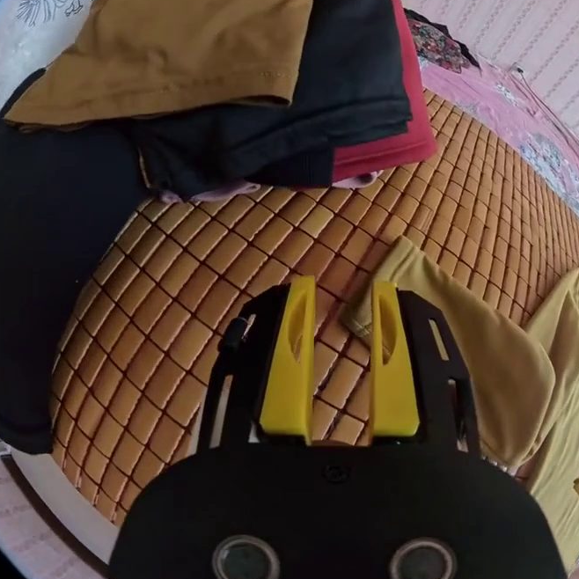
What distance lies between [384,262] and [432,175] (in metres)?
0.19

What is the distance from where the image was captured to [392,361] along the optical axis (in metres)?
0.07

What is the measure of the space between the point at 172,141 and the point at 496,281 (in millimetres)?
374

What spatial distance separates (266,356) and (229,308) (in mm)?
141

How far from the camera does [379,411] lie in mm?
62

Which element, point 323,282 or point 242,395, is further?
point 323,282

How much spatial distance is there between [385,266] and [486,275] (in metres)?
0.15

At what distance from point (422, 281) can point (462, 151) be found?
0.30 metres

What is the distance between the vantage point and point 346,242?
0.811 ft

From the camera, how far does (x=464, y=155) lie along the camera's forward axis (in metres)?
0.32

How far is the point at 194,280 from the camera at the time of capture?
0.727 feet

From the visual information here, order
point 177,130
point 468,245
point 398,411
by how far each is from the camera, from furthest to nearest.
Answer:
point 468,245
point 177,130
point 398,411

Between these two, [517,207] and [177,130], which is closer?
[177,130]

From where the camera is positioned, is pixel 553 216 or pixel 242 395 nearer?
pixel 242 395

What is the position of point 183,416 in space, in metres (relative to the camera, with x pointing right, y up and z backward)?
(-0.093, -0.104, -0.187)

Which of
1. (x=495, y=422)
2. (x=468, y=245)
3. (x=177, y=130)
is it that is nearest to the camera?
(x=177, y=130)

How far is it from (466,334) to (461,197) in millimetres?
210

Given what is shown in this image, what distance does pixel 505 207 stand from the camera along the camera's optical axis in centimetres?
29.0

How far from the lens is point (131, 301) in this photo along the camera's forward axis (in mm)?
211

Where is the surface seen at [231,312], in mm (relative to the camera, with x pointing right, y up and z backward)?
(-50, -20, -214)

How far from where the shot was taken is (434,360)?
0.235 ft

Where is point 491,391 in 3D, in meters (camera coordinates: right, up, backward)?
(0.215, -0.118, -0.199)

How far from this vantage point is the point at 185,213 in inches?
9.41
